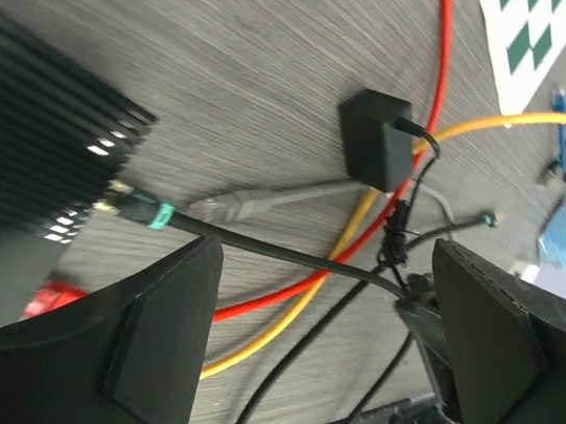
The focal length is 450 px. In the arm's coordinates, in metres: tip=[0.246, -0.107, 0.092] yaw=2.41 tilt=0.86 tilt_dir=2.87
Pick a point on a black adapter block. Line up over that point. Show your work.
Black adapter block: pixel (375, 142)
Where the gripper would land: (190, 166)
Gap right in the image ≈ 0.094 m
Gap up in the image ≈ -0.009 m, after correcting for the viewing angle (in raw pixels, the point is above the landing spot)
Image right, in the arm's axes = (cos(yaw), sin(yaw)) = (cos(2.41), sin(2.41)) = (-0.744, 0.668)
Image up, in the arm's axes = (-sin(yaw), cos(yaw)) = (-0.668, -0.744)
Move = gap right × image right + gap up × image up = 0.094 × (-0.744, 0.668) + (-0.009) × (-0.668, -0.744) = (-0.064, 0.069) m
Goal = tip + move = (0.246, -0.107) + (-0.064, 0.069) = (0.182, -0.038) m
Length of the move = √((-0.064)² + 0.069²) = 0.094 m
Already lined up (within 0.02 m)? 0.094 ≥ 0.02, so no
